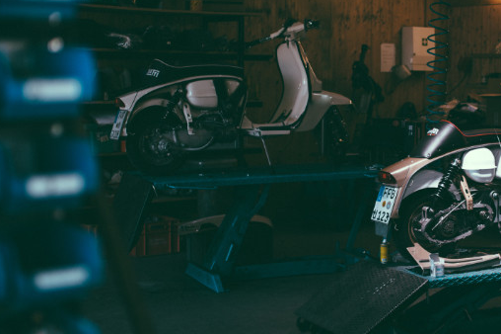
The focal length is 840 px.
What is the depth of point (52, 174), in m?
1.60
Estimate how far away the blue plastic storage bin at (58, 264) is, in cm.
162.7
